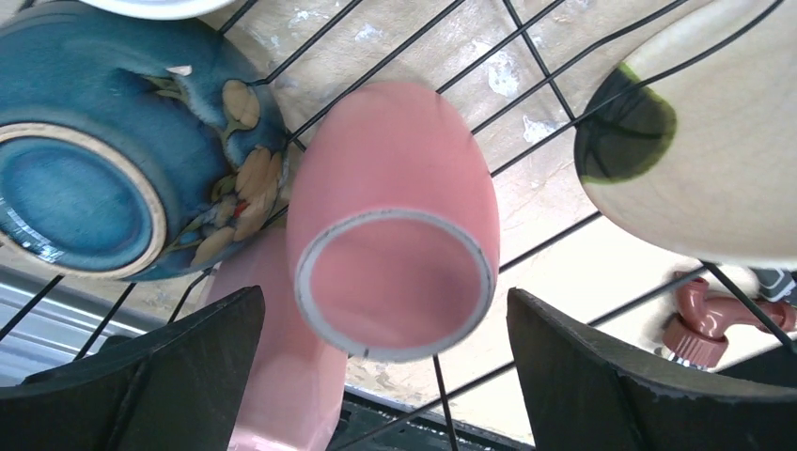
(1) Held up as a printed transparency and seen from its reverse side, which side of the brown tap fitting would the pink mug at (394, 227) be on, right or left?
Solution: right
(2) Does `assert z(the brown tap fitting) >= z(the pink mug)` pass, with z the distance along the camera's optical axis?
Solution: yes
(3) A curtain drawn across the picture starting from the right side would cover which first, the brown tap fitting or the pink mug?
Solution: the brown tap fitting
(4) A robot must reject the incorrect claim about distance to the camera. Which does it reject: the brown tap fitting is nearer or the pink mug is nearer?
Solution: the brown tap fitting is nearer
